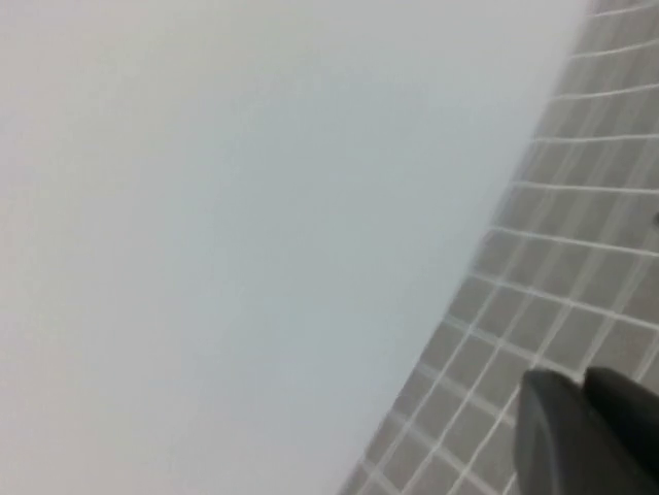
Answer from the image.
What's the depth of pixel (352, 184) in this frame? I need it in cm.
roughly 52.4 cm

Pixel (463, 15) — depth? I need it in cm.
roughly 54.4 cm

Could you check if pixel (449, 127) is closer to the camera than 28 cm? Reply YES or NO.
NO

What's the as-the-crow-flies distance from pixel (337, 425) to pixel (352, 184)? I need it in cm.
roughly 21.4 cm

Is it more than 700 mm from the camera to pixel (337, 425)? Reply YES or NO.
NO

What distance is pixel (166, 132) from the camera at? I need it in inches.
roughly 17.3 in

